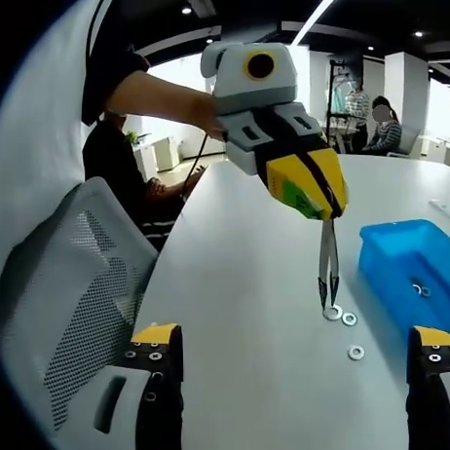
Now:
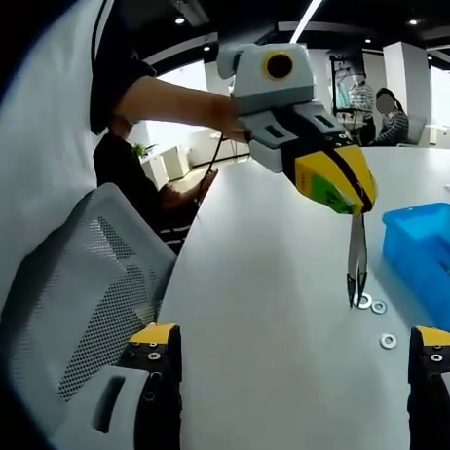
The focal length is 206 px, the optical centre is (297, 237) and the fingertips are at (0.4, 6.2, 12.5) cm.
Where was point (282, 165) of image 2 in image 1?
[256, 167]
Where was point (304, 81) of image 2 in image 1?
[285, 82]
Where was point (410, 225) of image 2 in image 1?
[388, 240]
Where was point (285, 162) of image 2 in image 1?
[259, 164]
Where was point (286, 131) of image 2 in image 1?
[263, 132]
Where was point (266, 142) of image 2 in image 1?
[241, 144]
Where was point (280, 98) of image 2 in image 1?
[259, 99]
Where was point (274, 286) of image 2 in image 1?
[250, 289]
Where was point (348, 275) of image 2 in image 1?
[320, 279]
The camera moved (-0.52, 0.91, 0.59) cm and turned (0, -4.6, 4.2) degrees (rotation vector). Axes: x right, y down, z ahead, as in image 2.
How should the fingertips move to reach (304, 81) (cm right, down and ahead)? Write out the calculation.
In image 1: (285, 82)
Lens distortion: too large to triangulate
Depth by eye ≈ 14.7 cm
Right of the camera ≈ 0.6 cm
Down from the camera ≈ -14.1 cm
Offset = (right, down, depth) - fingertips = (0.6, -14.1, 14.7) - (0.4, 6.2, 12.5) = (0.2, -20.3, 2.2) cm
Is that point where the fingertips would close? no
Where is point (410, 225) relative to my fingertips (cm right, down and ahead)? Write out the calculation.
In image 1: (388, 240)
Lens distortion: too large to triangulate
Depth by eye ≈ 22.9 cm
Right of the camera ≈ 14.1 cm
Down from the camera ≈ -1.5 cm
Offset = (right, down, depth) - fingertips = (14.1, -1.5, 22.9) - (0.4, 6.2, 12.5) = (13.7, -7.7, 10.4) cm
Is that point where the fingertips would close? no
